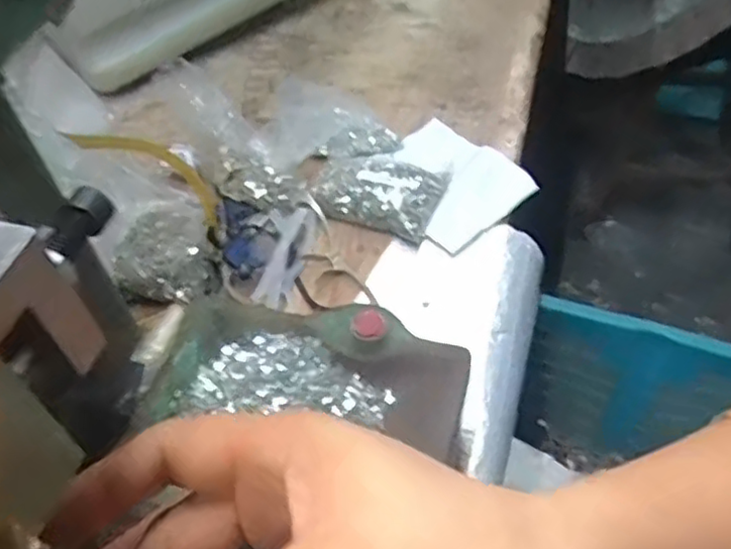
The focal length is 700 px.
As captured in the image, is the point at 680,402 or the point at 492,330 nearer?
the point at 492,330

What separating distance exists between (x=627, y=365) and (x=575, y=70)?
54.4 cm

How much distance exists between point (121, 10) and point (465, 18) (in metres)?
0.390

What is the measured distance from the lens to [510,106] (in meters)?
0.708

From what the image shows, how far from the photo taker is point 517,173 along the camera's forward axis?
2.000 feet

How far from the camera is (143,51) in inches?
28.84

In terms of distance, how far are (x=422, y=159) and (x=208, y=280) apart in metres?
0.237

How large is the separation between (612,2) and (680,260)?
679 millimetres

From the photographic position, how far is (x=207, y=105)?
624 millimetres

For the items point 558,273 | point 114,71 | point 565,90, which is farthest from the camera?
point 558,273

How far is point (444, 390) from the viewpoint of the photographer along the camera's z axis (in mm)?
426

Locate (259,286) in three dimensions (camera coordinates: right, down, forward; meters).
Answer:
(-0.084, 0.009, 0.557)

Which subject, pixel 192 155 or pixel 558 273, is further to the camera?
pixel 558 273

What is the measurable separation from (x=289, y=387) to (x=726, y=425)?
24.2 centimetres

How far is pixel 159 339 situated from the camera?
1.471ft

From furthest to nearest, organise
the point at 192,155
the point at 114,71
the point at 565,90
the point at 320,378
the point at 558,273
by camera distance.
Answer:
the point at 558,273
the point at 565,90
the point at 114,71
the point at 192,155
the point at 320,378

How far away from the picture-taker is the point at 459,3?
0.869 meters

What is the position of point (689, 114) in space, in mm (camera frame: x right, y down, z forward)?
(929, -459, 2001)

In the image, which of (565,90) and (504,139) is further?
(565,90)

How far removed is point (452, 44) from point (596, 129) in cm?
96.4

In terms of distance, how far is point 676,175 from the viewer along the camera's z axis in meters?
1.448

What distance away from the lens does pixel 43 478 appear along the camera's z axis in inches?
6.80

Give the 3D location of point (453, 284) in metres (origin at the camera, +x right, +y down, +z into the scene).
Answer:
(0.071, 0.008, 0.561)
